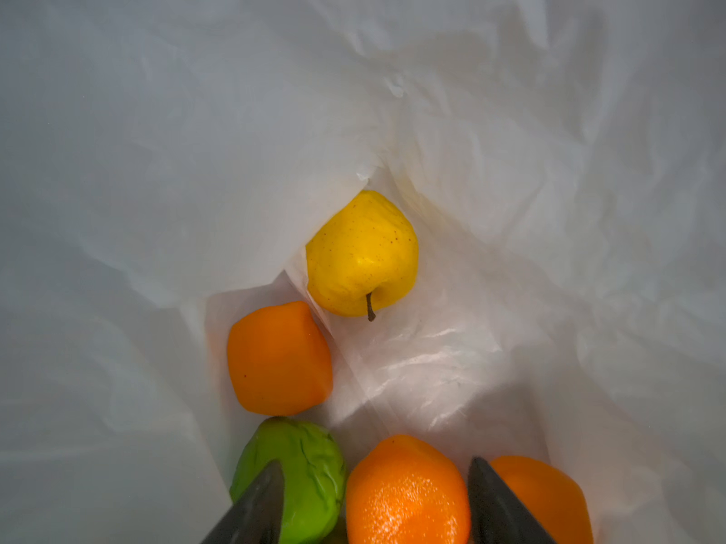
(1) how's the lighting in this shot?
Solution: dim and soft, a bit dark at the edges
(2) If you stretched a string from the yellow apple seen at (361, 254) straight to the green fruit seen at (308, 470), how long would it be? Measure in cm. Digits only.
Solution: 11.9
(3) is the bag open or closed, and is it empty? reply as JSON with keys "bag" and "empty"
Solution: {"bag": "open", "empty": false}
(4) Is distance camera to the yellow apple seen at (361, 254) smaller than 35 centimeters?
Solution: yes
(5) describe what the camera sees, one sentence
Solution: Looking into a whitish plastic bag holding a yellow apple, a green fruit or pepper and several orange items, with dark gripper fingers at the bottom edge.
